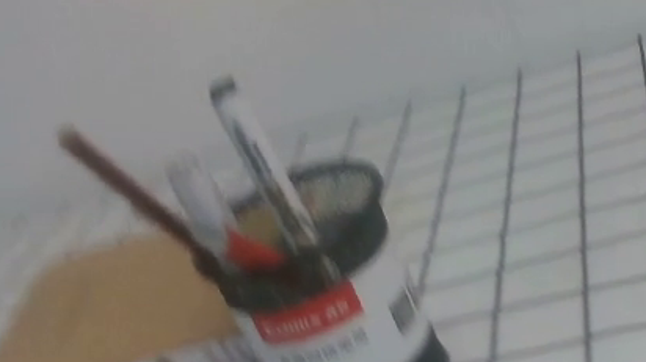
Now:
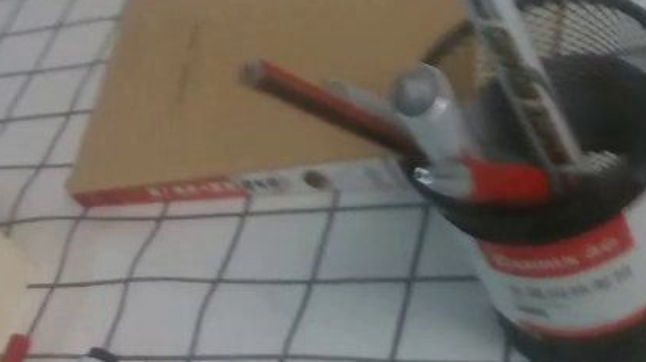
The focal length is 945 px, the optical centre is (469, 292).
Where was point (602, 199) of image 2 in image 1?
[328, 272]
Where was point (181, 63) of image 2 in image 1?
[71, 314]
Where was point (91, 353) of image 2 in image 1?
out of view
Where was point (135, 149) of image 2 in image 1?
out of view
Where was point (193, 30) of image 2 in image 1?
[84, 293]
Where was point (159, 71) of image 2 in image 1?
[53, 323]
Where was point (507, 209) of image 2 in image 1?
[259, 279]
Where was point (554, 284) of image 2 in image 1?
[309, 350]
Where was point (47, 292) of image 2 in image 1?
out of view
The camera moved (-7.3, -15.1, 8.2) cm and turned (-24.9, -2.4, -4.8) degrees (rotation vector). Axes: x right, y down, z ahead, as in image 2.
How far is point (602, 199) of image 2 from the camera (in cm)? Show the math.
In image 1: (328, 272)
Lens distortion: small
With the camera's turn undone = (328, 272) rotated by (24.9, 2.4, 4.8) degrees = (376, -181)
Shift in y = -181 - 199 = -380 px
Pixels from centre = -181 - 292 = -473 px
Depth = (focal length * move down - pixels from centre * move ahead) / shift = (945 * (-15.1) - (-473) * 8.2) / (-380) = (-14269.5 - (-3878.6)) / (-380) = -10390.9 / (-380) = 27.3 cm
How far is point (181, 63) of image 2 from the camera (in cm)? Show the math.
In image 1: (71, 314)
Lens distortion: small
With the camera's turn undone = (71, 314) rotated by (24.9, 2.4, 4.8) degrees = (99, -153)
Shift in y = -153 - 63 = -216 px
Pixels from centre = -153 - 292 = -445 px
Depth = (focal length * move down - pixels from centre * move ahead) / shift = (945 * (-15.1) - (-445) * 8.2) / (-216) = (-14269.5 - (-3649)) / (-216) = -10620.5 / (-216) = 49.2 cm
